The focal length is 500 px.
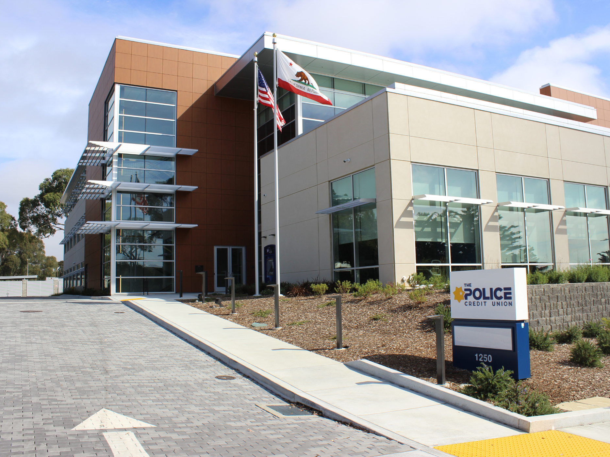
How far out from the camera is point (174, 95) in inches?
1208

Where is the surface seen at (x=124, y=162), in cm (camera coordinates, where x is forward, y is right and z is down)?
(2917, -1044, -384)

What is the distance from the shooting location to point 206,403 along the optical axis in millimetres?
7107

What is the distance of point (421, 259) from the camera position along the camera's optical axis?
17364 mm

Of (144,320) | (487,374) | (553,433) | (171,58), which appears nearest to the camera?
(553,433)

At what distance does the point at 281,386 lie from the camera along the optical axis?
7.92 meters

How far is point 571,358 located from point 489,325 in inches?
89.3

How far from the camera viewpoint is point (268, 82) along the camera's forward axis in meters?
30.2

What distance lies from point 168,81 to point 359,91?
1156cm

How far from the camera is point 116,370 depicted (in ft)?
28.5

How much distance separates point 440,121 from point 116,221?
1872cm

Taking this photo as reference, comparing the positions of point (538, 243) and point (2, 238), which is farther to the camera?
point (2, 238)

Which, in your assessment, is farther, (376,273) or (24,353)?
(376,273)

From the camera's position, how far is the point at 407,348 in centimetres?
1016

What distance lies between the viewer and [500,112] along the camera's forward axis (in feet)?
65.2

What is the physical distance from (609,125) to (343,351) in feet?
127

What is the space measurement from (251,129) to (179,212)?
7.22 meters

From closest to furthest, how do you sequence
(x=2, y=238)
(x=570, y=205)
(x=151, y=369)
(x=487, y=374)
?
1. (x=487, y=374)
2. (x=151, y=369)
3. (x=570, y=205)
4. (x=2, y=238)

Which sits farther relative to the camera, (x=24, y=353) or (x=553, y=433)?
(x=24, y=353)

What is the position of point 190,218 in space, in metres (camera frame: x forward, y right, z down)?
(30.72, -6.97, -0.61)

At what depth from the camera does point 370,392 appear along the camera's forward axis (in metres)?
7.78

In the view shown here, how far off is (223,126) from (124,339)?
22189mm

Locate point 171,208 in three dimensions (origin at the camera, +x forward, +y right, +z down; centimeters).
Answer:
(3040, -808, -121)
